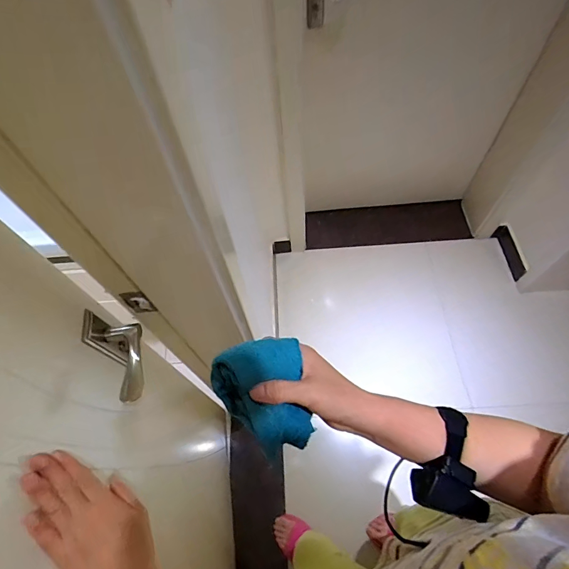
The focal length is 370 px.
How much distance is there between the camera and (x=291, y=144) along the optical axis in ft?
3.978

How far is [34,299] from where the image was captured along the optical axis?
0.442m

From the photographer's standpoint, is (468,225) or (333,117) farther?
(468,225)

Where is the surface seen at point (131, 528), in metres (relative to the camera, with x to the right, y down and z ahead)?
(-0.164, 0.261, 0.392)

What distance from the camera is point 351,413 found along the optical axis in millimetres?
342

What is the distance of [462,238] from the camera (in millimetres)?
1948

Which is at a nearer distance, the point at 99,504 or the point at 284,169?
the point at 99,504

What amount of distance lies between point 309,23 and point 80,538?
137.3 centimetres

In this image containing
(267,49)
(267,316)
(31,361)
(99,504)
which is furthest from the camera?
(267,316)

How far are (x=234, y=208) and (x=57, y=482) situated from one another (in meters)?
1.163

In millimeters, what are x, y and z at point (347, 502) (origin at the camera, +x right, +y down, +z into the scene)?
(211, 731, 1229)

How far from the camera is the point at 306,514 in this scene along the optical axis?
1.292 metres

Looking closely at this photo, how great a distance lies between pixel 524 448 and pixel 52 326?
55.8cm

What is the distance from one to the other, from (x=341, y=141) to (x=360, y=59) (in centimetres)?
45.1

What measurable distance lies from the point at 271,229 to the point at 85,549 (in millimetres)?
1302

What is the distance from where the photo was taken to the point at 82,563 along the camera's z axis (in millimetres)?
353

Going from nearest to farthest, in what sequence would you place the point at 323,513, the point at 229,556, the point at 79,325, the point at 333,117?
1. the point at 79,325
2. the point at 229,556
3. the point at 323,513
4. the point at 333,117

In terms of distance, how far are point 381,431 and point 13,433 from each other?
0.414 meters

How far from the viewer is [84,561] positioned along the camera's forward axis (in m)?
0.354

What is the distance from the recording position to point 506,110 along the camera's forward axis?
55.26 inches

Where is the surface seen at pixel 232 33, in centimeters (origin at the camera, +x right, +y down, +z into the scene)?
(-12.3, -59.1, 86.3)

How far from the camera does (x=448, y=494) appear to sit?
35.8cm

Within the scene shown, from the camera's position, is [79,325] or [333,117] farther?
[333,117]
